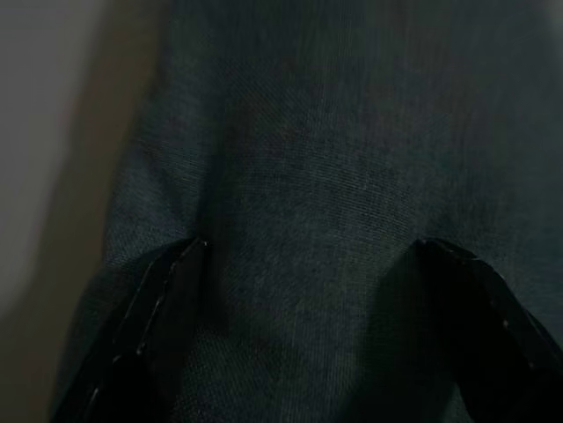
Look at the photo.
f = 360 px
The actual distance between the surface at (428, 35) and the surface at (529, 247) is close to 8 centimeters.
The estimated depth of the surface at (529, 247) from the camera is 12 centimeters.
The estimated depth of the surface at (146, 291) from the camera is 8 centimeters.
